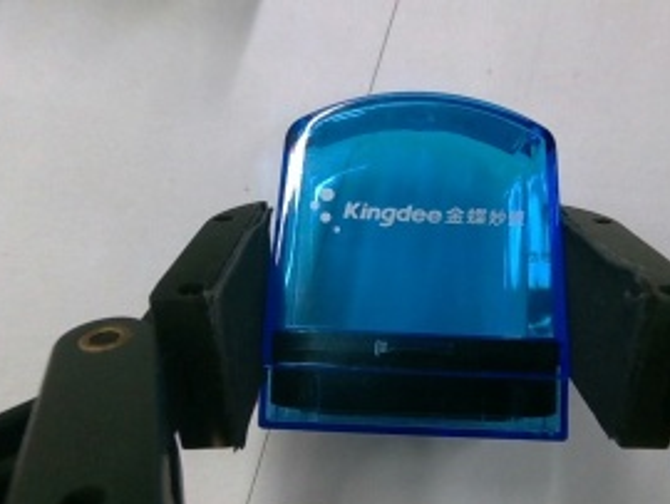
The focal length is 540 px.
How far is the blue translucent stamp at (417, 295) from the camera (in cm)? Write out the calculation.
Physical span ~ 6.1 cm
Endpoints: (412, 433), (426, 96)
Span in pixels = sqrt((426 - 412)**2 + (433 - 96)**2) = 337 px
Depth = focal length * physical span / span in pixels = 540 * 6.1 / 337 = 9.8 cm
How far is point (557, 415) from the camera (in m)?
0.09
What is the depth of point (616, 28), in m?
0.13
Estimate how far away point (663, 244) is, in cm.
12.1
